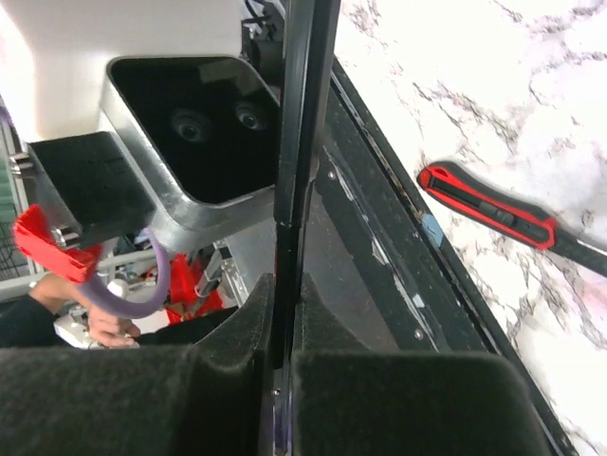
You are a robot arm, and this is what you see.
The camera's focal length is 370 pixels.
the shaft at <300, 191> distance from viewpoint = 8.2 cm.
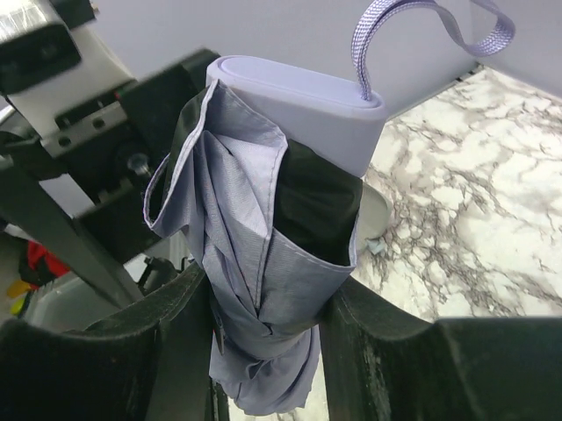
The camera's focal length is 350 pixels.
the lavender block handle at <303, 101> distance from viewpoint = 9.0 cm.
